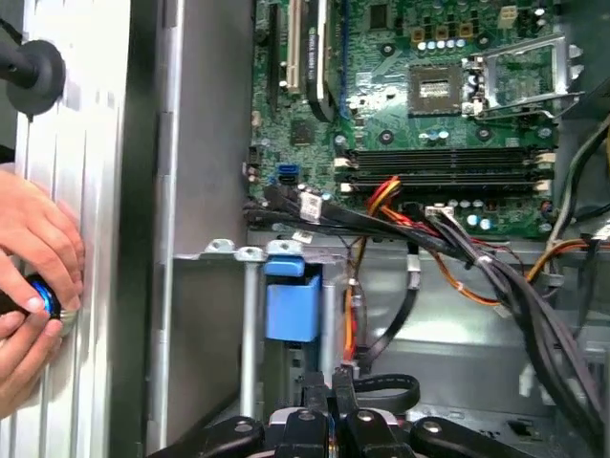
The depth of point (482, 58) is 29.6 cm.
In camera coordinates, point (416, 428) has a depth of 10.7 cm.
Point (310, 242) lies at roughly 27.2 cm from the camera.
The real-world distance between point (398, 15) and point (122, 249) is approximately 28.4 cm.
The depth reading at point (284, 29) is 33.5 cm.
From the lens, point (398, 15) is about 31.7 cm away.
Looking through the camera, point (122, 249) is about 18.4 cm away.
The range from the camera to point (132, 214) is 18.4 cm.
